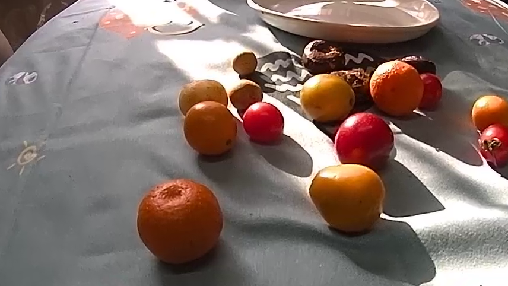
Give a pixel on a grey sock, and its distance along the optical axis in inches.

No grey sock in view.

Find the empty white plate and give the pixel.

(343, 8)

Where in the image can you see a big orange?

(180, 220)

